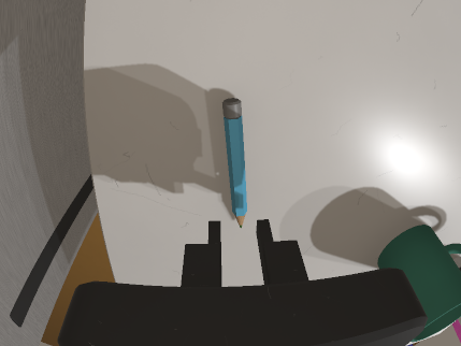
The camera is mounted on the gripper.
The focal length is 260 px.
TCP lateral offset to the pencil at <235, 157>: 0.2 cm left
the mug at <434, 275> sideways correction: 15.1 cm right
gripper approach offset of the pencil at <235, 157>: 1.2 cm
finger-to-point at <334, 74> gap: 9.8 cm
Image up/down needed from the tool axis for the pencil at <235, 157>: up
